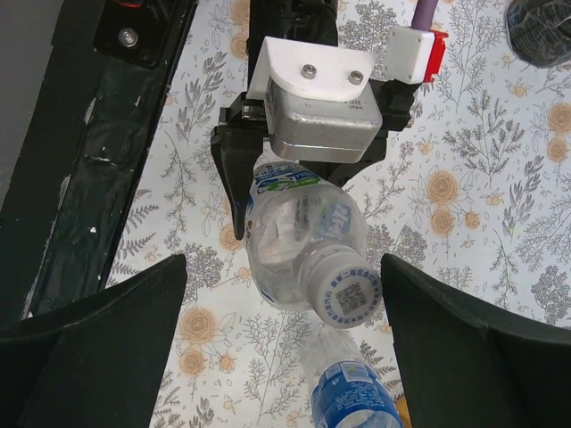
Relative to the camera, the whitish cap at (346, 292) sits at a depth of 0.14 m.
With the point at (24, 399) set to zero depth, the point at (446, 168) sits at 0.36 m.
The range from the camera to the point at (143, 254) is 0.38 m.
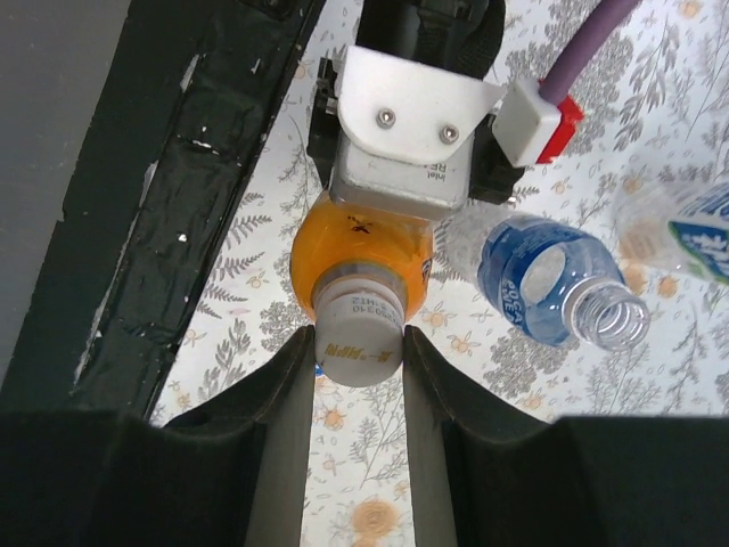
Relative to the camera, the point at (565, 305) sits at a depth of 0.21 m.
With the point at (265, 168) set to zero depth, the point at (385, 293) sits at -0.21 m.
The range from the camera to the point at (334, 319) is 0.14 m.
